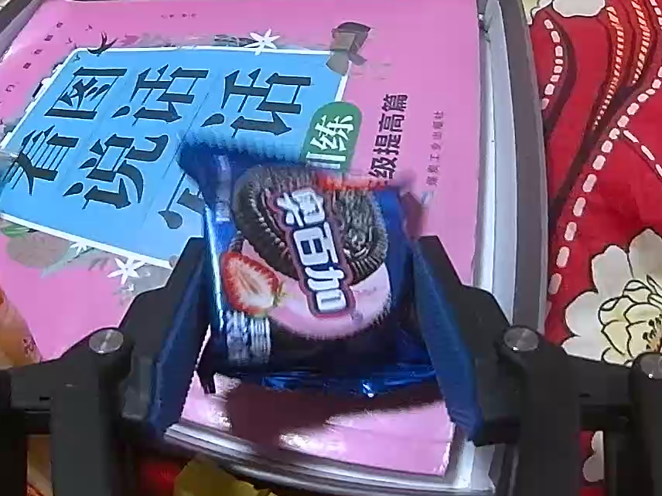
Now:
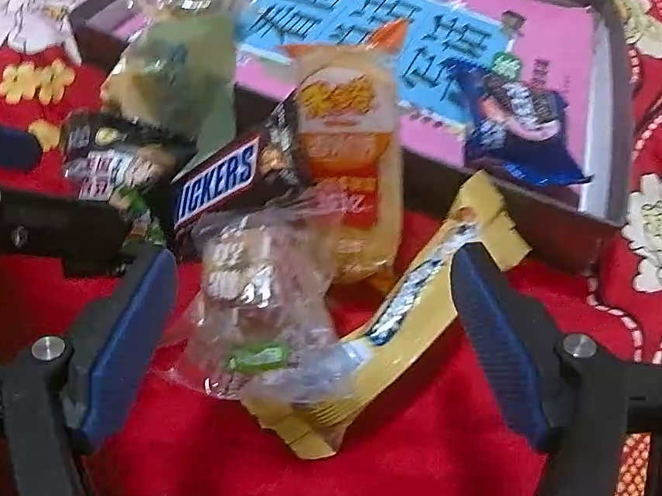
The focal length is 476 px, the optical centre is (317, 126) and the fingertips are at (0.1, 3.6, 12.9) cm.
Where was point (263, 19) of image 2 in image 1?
[17, 160]
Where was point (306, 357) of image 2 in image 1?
out of view
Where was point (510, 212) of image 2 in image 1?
[284, 494]
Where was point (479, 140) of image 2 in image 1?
[225, 360]
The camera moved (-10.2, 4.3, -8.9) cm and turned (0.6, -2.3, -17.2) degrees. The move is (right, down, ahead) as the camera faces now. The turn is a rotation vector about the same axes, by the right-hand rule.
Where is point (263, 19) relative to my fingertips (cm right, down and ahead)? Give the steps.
Same point in image 1: (17, 160)
Lens distortion: too large to triangulate
Estimated depth ≈ 29.3 cm
Right of the camera = (x − centre x) × depth / focal length = (263 − 317) × 29.3 / 476 = -3.3 cm
Down from the camera = (y − centre y) × depth / focal length = (19 − 126) × 29.3 / 476 = -6.6 cm
From the fingertips = (right, down, depth) − fingertips = (-3.3, -6.6, 29.3) − (0.1, 3.6, 12.9) = (-3.4, -10.2, 16.4) cm
Between the fingers? no
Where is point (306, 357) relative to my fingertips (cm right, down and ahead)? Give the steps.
Same point in image 1: out of view, so can't triangulate
Estimated depth ≈ 11.9 cm
Right of the camera ≈ -0.3 cm
Down from the camera ≈ 6.3 cm
From the fingertips = (right, down, depth) − fingertips = (-0.3, 6.3, 11.9) − (0.1, 3.6, 12.9) = (-0.4, 2.7, -1.0) cm
Between the fingers? no
